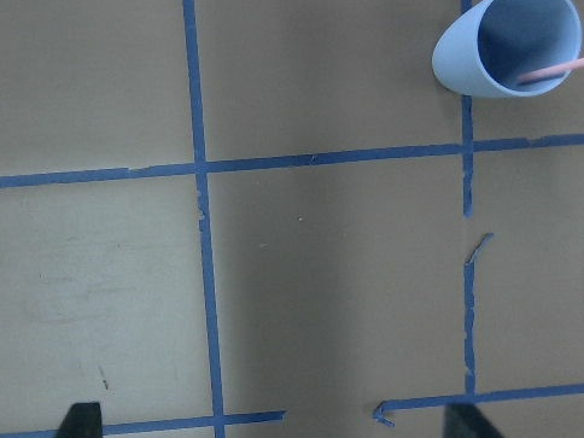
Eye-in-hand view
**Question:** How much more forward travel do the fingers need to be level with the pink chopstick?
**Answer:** approximately 0.290 meters

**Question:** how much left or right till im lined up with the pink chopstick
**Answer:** right 0.218 meters

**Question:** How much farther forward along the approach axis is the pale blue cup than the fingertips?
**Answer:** approximately 0.301 meters

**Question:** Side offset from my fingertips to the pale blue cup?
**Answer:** right 0.225 meters

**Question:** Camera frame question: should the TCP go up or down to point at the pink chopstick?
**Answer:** up

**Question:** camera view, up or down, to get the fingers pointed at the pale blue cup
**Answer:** up

